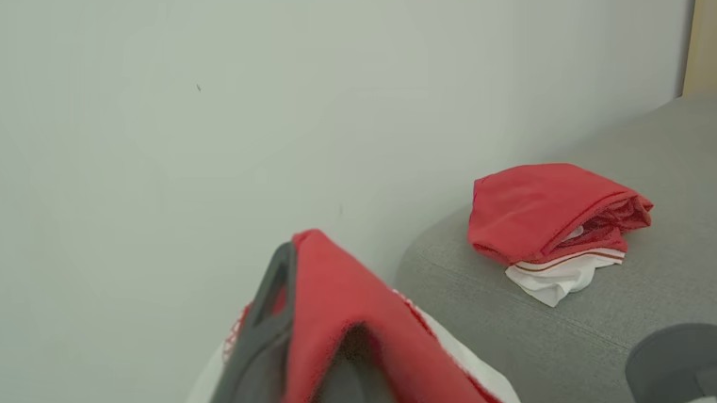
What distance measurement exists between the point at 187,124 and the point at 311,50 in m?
0.213

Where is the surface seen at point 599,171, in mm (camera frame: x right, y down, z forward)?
(386, -46, 788)

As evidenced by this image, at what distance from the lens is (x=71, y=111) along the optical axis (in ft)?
1.561

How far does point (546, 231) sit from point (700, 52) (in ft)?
4.052

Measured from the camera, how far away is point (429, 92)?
832 mm

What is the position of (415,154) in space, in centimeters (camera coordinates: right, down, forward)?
(9.9, -8.2, 84.1)

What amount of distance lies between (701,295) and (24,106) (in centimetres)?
72.9

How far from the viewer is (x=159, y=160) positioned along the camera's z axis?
1.805ft

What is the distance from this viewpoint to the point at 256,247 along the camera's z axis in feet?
2.184

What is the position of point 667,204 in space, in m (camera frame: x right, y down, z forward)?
(0.405, 0.006, 0.646)

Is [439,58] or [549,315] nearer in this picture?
[549,315]

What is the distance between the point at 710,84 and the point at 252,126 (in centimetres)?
136.9

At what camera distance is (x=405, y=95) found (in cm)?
79.8

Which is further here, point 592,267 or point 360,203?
point 360,203

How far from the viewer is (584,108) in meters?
1.179

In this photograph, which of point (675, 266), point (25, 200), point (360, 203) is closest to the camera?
point (25, 200)

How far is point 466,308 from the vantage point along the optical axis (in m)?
0.593

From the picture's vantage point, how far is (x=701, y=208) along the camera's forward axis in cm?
62.6

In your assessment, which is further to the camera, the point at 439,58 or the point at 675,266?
the point at 439,58

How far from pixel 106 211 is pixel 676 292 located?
638 mm

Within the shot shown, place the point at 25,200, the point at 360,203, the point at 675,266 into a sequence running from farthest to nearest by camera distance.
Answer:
1. the point at 360,203
2. the point at 675,266
3. the point at 25,200

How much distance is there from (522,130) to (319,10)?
1.847 ft

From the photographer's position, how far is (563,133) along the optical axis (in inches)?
45.03
